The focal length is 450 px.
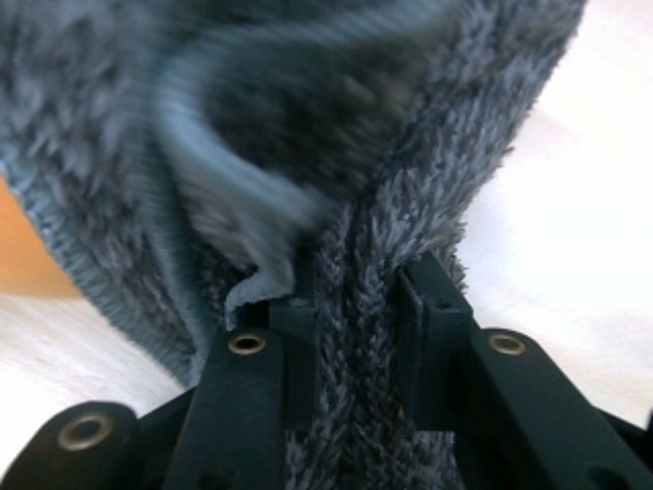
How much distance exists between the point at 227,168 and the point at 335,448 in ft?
0.194

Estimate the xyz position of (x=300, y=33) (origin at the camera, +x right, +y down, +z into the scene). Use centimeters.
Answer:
(-0.4, -3.3, 6.9)

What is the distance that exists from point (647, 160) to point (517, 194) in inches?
2.30

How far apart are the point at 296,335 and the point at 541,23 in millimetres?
67

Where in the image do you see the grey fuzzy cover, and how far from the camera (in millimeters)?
(331, 184), 83 millimeters

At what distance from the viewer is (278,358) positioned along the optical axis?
65 mm

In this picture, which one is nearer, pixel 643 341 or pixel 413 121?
pixel 413 121

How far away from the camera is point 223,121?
2.88 inches

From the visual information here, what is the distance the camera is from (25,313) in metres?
0.136

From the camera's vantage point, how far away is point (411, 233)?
8.6cm

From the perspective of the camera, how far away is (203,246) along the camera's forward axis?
84 mm

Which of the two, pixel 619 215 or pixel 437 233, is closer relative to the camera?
pixel 437 233

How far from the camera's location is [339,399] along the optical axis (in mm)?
87

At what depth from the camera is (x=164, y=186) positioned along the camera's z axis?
0.248 feet

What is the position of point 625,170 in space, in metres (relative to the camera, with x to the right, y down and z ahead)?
(0.116, -0.029, 0.174)

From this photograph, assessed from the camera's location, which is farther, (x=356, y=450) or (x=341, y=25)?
(x=356, y=450)

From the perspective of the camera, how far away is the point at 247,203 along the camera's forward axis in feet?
0.253

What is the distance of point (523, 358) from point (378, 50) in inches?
2.06
